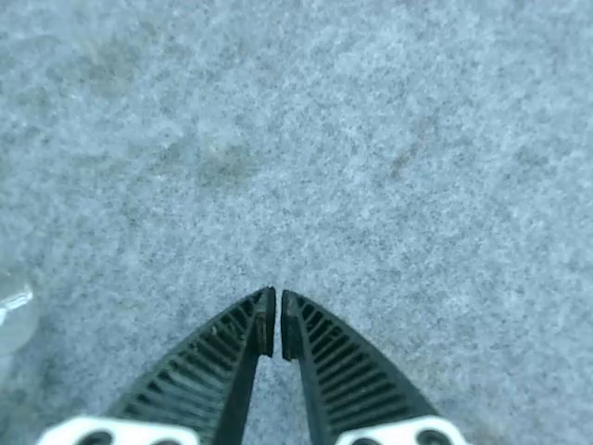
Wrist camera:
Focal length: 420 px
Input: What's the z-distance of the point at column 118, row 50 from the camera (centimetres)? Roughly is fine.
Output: 15 cm
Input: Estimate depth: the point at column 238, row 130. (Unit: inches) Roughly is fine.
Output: 6 in
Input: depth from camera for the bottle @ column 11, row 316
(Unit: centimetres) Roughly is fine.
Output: 14 cm
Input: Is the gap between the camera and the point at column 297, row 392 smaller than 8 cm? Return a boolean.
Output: False
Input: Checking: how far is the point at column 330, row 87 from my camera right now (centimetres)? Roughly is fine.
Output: 15 cm
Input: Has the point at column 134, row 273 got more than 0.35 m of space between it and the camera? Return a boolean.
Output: False
